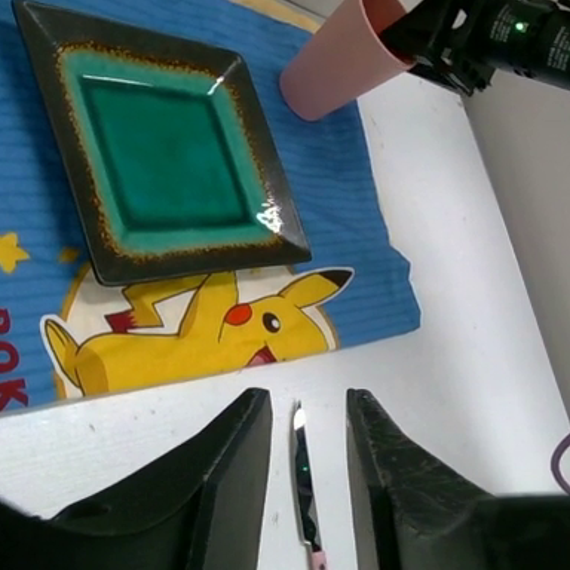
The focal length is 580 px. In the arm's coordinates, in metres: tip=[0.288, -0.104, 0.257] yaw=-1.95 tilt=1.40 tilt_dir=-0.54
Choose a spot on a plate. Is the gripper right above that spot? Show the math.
Plate: at (177, 177)
Where the gripper would land: (14, 513)
Gap right in the image: about 0.062 m
Gap up in the image: about 0.261 m
Image right, in the arm's axes = (cos(yaw), sin(yaw)) = (cos(-1.95), sin(-1.95)) = (-0.370, -0.929)
Image up, in the arm's axes = (-sin(yaw), cos(yaw)) = (0.929, -0.370)
Move = gap right * image right + gap up * image up = 0.062 * (-0.370, -0.929) + 0.261 * (0.929, -0.370) = (0.220, -0.154) m
New position = tip + move = (0.288, -0.104) + (0.220, -0.154) = (0.508, -0.258) m
Length of the move = sqrt(0.220^2 + (-0.154)^2) = 0.269 m
Lined up (within 0.02 m)? 0.269 >= 0.02, so no
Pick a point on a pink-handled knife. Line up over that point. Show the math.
Pink-handled knife: at (302, 460)
Where the gripper would land: (14, 513)
Gap right in the image: about 0.207 m
Gap up in the image: about 0.063 m
Image right, in the arm's axes = (cos(yaw), sin(yaw)) = (cos(-1.95), sin(-1.95)) = (-0.370, -0.929)
Image up, in the arm's axes = (-sin(yaw), cos(yaw)) = (0.929, -0.370)
Move = gap right * image right + gap up * image up = 0.207 * (-0.370, -0.929) + 0.063 * (0.929, -0.370) = (-0.018, -0.216) m
New position = tip + move = (0.288, -0.104) + (-0.018, -0.216) = (0.270, -0.320) m
Length of the move = sqrt((-0.018)^2 + (-0.216)^2) = 0.217 m
Lined up before moving (within 0.02 m)? 0.217 >= 0.02, so no
